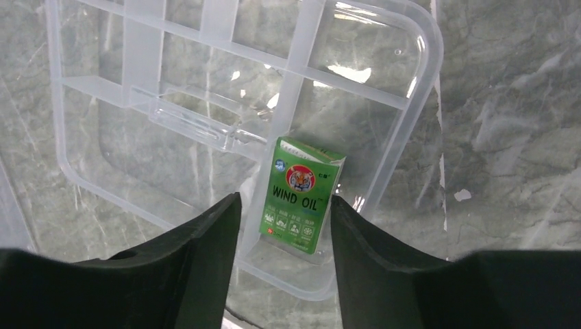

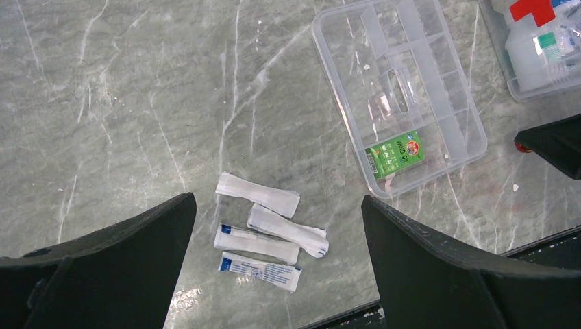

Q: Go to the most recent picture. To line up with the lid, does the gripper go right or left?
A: right
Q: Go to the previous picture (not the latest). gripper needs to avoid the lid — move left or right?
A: right
